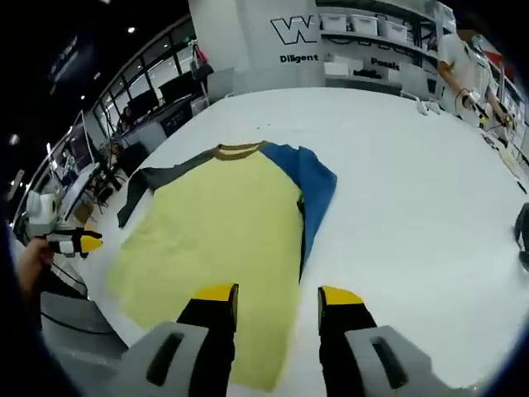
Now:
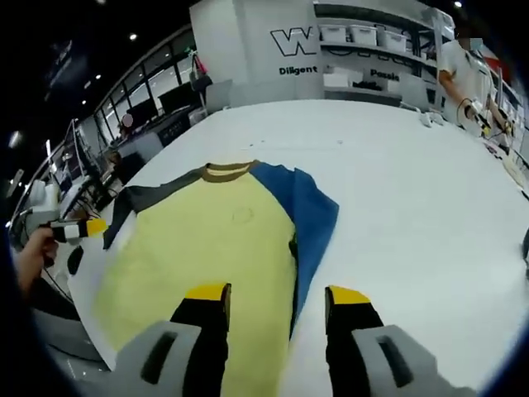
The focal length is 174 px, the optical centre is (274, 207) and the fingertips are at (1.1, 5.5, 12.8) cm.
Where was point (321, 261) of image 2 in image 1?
[322, 222]
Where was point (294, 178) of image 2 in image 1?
[299, 154]
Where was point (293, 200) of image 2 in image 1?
[299, 171]
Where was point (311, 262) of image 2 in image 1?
[314, 222]
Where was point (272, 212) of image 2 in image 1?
[281, 182]
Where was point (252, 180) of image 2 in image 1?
[262, 158]
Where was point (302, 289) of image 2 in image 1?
[308, 248]
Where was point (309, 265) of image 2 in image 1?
[313, 225]
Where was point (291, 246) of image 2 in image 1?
[298, 207]
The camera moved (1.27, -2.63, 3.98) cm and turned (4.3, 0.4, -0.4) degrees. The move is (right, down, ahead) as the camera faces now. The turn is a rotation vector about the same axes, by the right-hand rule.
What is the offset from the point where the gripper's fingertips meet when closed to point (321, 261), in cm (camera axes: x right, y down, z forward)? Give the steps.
Match in image 1: (322, 222)
Lens distortion: too large to triangulate
Depth by eye ~ 18.9 cm
Right of the camera ~ 5.4 cm
Down from the camera ~ 6.3 cm
From the fingertips = (right, down, depth) - fingertips = (5.4, 6.3, 18.9) - (1.1, 5.5, 12.8) = (4.3, 0.8, 6.1) cm
Between the fingers? no
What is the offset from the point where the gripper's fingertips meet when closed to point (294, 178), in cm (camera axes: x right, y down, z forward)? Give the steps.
Match in image 1: (299, 154)
Lens distortion: too large to triangulate
Depth by eye ~ 27.2 cm
Right of the camera = (x - centre x) * depth / focal length = (294 - 274) * 27.2 / 174 = 3.1 cm
Down from the camera = (y - centre y) * depth / focal length = (178 - 207) * 27.2 / 174 = -4.5 cm
From the fingertips = (right, down, depth) - fingertips = (3.1, -4.5, 27.2) - (1.1, 5.5, 12.8) = (2.0, -10.0, 14.4) cm
Between the fingers? no
